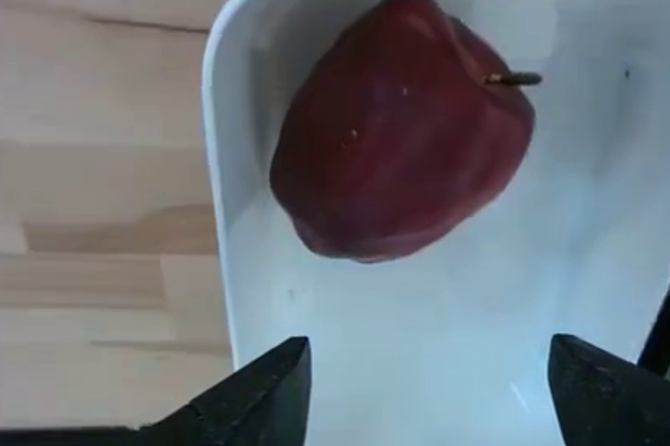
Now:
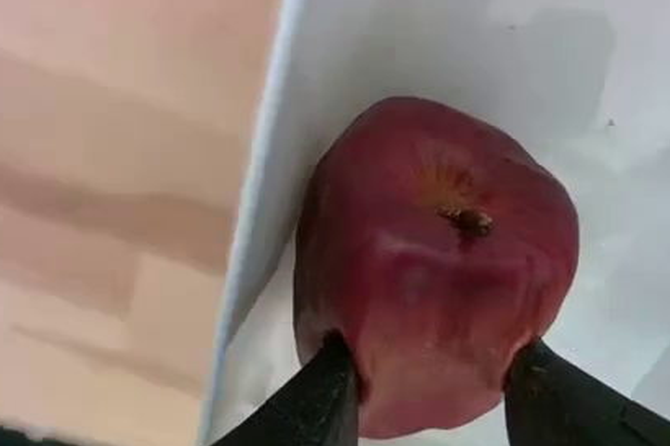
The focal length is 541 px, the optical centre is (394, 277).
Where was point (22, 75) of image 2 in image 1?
[37, 156]
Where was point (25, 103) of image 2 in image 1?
[46, 174]
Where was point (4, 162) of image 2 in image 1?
[45, 221]
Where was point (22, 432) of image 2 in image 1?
[123, 426]
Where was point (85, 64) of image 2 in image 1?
[76, 133]
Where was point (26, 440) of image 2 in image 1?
[128, 431]
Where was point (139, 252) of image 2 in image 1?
[159, 256]
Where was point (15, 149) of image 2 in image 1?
[49, 209]
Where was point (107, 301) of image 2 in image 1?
[149, 301]
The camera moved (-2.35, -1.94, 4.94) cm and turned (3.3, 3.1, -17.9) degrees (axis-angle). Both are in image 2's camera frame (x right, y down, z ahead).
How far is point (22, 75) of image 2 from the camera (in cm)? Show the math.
In image 1: (37, 156)
Lens distortion: small
Corrected for the turn = (37, 156) rotated by (-3.3, -3.1, 17.9) degrees = (52, 74)
Parallax in x = 52 - 22 = 30 px
Pixels from centre = 52 - 394 = -342 px
Depth = (focal length * move right - pixels from centre * move ahead) / parallax = (541 * (-2.35) - (-342) * 4.94) / 30 = (-1271.35 - (-1689.48)) / 30 = 418.13 / 30 = 13.9 cm
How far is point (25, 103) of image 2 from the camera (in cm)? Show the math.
In image 1: (46, 174)
Lens distortion: small
Corrected for the turn = (46, 174) rotated by (-3.3, -3.1, 17.9) degrees = (55, 94)
Parallax in x = 55 - 25 = 30 px
Pixels from centre = 55 - 394 = -339 px
Depth = (focal length * move right - pixels from centre * move ahead) / parallax = (541 * (-2.35) - (-339) * 4.94) / 30 = (-1271.35 - (-1674.66)) / 30 = 403.31 / 30 = 13.4 cm
